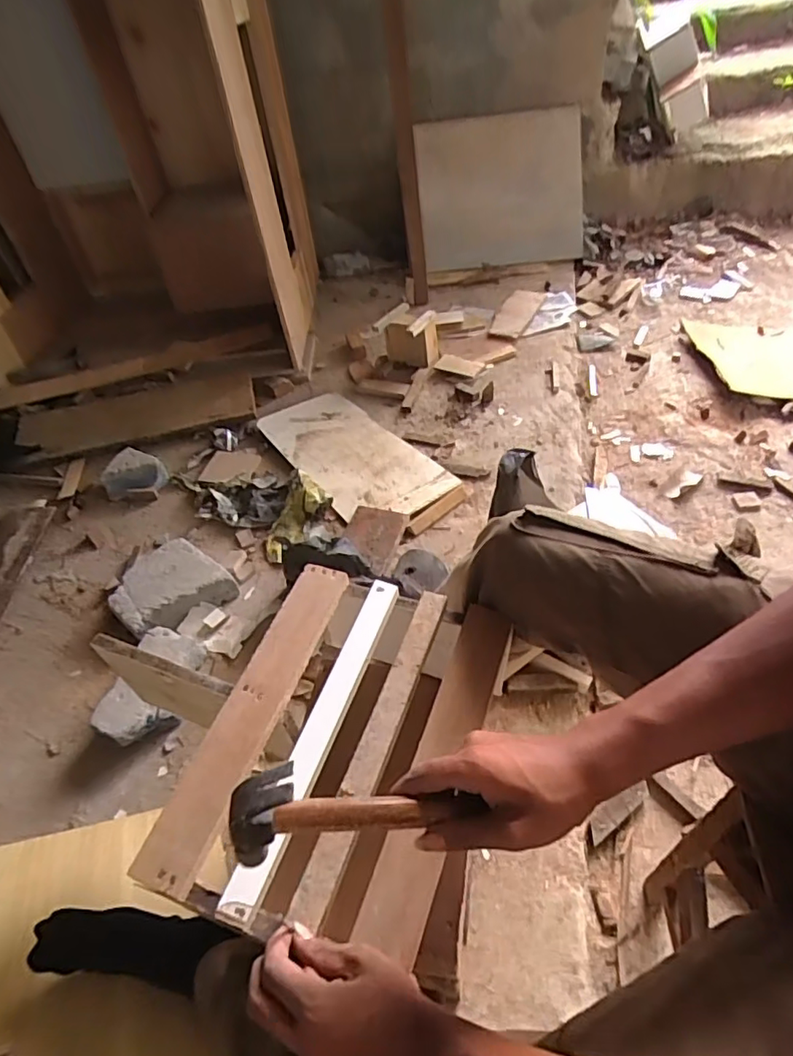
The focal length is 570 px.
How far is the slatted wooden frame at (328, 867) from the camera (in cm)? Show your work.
Opposite edges: (339, 573), (238, 926)
True size: about 35.2 cm
Apparent size = sqrt((339 - 238)^2 + (926 - 573)^2) = 367 px
Depth = focal length * true size / apparent size = 570 * 35.2 / 367 = 54.7 cm
